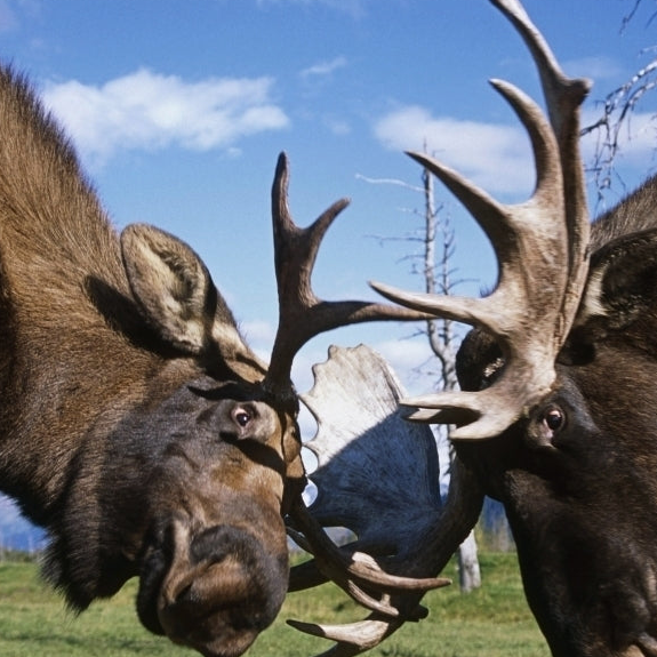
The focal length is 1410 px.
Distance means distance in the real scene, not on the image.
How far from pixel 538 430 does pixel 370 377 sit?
1.06 meters

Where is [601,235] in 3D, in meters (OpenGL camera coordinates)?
(0.89, 0.30, -4.64)

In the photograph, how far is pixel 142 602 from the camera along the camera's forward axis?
4107mm

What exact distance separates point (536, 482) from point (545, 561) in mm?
255

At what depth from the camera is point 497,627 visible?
12.1m

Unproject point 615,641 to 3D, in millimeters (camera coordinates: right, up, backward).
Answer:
(798, -871, -3901)

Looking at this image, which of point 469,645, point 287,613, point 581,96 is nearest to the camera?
point 581,96

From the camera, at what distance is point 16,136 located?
15.0ft

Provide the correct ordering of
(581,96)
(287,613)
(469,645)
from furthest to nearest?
(287,613) → (469,645) → (581,96)

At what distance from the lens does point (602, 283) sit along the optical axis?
14.0ft

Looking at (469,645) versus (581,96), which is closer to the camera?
(581,96)

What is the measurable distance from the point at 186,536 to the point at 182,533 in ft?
0.07

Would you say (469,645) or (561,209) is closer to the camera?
(561,209)

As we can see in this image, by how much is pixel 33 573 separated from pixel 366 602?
13428 mm

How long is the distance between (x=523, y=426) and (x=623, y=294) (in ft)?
1.77

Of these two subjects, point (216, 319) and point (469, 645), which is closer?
point (216, 319)

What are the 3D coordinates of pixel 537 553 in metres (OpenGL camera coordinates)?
(0.60, -0.65, -4.04)

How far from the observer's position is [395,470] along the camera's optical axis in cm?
495

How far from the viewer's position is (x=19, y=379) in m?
4.33

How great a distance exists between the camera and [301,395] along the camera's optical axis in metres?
4.54

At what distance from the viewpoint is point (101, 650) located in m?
10.8

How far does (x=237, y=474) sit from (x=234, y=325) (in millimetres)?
553

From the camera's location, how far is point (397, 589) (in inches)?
175
